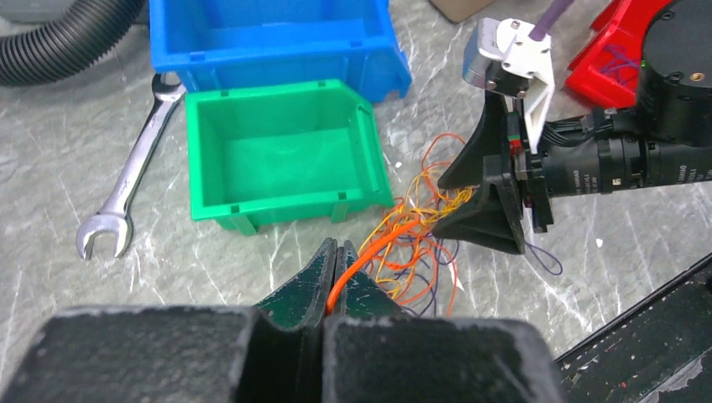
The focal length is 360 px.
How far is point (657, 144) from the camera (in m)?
0.215
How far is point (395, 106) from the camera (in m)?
0.435
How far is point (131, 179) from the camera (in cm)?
36.7
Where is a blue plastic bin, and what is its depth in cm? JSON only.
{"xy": [354, 54], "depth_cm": 32.6}
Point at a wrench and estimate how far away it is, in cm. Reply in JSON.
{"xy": [110, 220], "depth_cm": 35.0}
